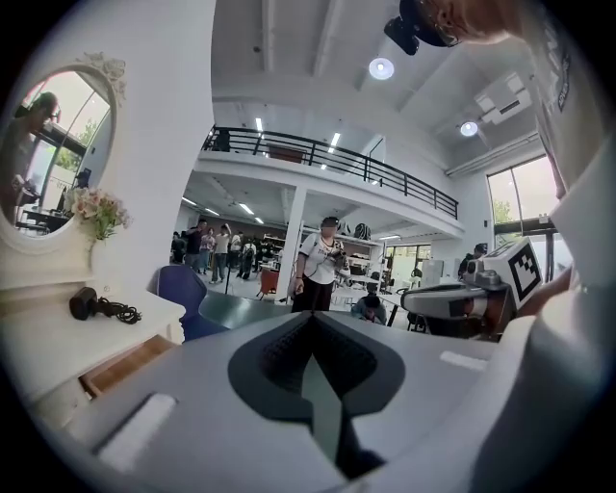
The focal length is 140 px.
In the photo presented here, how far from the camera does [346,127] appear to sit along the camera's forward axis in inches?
147.98

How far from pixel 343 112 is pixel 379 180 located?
7.788 feet

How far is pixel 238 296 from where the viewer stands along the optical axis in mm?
2903

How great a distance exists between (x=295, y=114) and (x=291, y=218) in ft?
12.219

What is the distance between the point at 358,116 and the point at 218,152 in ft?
12.591

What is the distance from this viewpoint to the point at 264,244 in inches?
204.09

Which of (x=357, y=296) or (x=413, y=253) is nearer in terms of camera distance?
(x=357, y=296)

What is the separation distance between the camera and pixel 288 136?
2.887 metres

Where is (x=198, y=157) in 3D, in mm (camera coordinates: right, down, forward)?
(-2376, -1847, 2387)

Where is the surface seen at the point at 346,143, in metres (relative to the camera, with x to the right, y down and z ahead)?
(1.275, -3.443, 4.361)

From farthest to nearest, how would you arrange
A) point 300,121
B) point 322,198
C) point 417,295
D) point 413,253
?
point 413,253
point 300,121
point 322,198
point 417,295

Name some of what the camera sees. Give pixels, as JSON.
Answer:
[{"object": "drawer", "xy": [125, 365]}]

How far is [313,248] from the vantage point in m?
1.413

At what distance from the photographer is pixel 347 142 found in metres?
4.275

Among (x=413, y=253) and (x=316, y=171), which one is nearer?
(x=316, y=171)

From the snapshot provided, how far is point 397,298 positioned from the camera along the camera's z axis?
1.707m

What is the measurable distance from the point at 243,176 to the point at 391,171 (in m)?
3.511

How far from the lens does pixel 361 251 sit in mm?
4322
